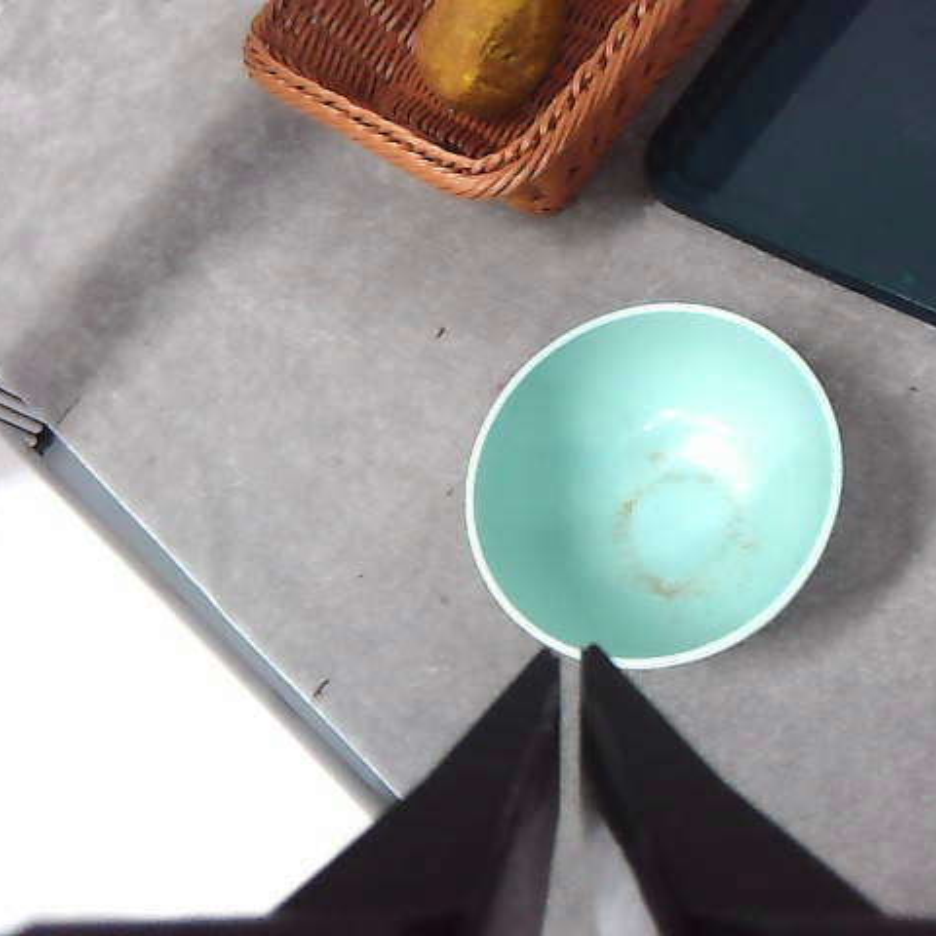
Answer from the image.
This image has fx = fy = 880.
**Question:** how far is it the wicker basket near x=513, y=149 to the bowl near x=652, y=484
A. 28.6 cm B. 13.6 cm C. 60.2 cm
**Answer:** B. 13.6 cm

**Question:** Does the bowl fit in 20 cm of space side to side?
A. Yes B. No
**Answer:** A. Yes

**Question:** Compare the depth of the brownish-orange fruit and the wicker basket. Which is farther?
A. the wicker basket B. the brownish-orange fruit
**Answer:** B. the brownish-orange fruit

